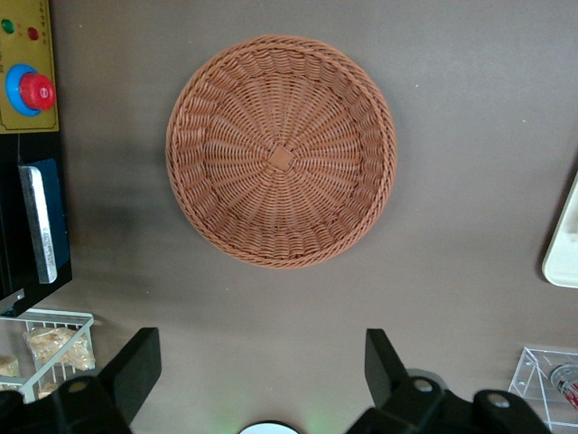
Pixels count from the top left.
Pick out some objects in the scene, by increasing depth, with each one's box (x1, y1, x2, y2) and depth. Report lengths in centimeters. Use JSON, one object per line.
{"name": "yellow black control box", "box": [0, 0, 59, 134], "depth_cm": 41.0}
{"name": "round wicker basket", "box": [166, 35, 396, 269], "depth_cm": 48.2}
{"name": "packaged bread", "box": [24, 327, 95, 371], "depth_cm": 58.9}
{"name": "white wire basket", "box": [508, 347, 578, 434], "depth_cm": 59.2}
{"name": "white wire basket", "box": [0, 308, 94, 403], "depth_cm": 62.9}

